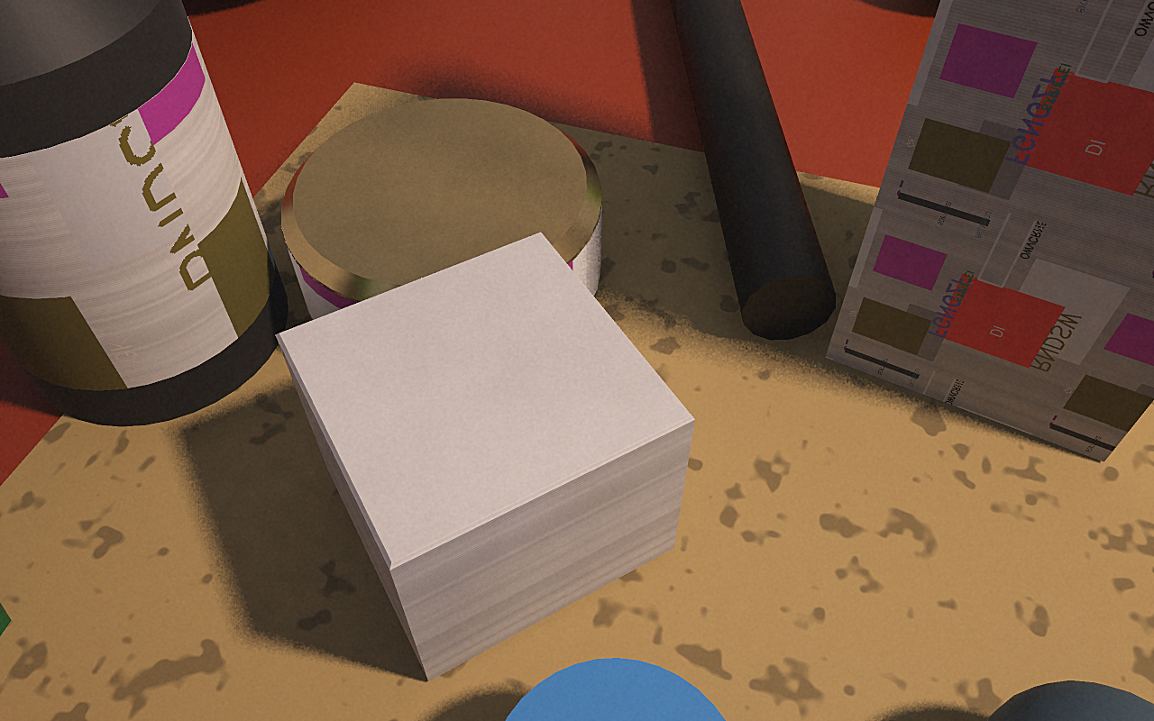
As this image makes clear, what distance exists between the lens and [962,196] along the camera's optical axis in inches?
7.49

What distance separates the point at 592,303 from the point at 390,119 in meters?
0.106

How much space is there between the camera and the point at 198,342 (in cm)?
21.9

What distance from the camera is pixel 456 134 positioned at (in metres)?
0.251

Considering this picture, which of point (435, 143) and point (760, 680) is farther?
point (435, 143)

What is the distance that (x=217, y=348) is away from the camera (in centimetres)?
22.5

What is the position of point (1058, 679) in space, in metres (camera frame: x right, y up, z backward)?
(0.100, -0.066, -0.188)

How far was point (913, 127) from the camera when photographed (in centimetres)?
18.5

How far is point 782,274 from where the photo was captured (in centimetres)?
22.9

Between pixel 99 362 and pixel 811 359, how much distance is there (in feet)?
0.586

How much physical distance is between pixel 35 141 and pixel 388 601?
11.5 cm

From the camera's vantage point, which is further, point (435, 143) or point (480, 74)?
point (480, 74)

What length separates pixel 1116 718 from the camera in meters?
0.145

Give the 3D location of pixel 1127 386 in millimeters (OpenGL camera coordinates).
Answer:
(124, -6, -203)

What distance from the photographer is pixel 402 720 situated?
0.599 feet

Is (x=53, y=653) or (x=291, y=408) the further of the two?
(x=291, y=408)

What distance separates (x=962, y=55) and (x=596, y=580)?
129mm

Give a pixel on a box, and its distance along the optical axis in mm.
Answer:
(492, 444), 164 mm
